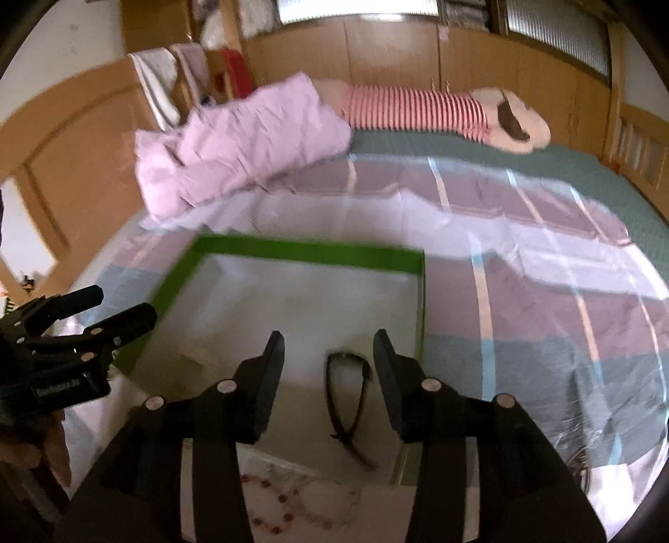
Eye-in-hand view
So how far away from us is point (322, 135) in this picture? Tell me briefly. Somewhere near 55.4 cm.
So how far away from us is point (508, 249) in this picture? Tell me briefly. Somewhere near 31.3 cm.
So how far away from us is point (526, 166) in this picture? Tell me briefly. Somewhere near 53.7 cm.
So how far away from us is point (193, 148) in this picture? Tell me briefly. Somewhere near 50.9 cm.
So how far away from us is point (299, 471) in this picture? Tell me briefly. Somewhere near 16.7 cm.
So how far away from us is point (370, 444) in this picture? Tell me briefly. Somewhere near 17.8 cm.
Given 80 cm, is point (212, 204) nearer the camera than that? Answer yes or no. yes
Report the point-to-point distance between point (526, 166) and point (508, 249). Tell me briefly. Straight line: 46.4 cm.
